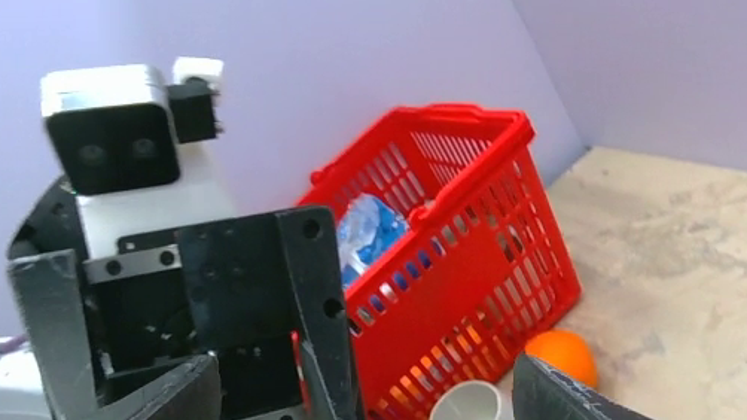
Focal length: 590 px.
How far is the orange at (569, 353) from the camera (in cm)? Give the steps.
True size ~ 6.3 cm
Endpoints: (536, 336), (595, 367)
Size in pixels = sqrt((595 - 536)**2 + (367 - 336)**2) = 67 px
Depth = focal length * true size / size in pixels = 590 * 6.3 / 67 = 55.5 cm
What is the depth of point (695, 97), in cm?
66.6
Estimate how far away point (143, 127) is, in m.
0.208
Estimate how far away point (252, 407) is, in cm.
24.9
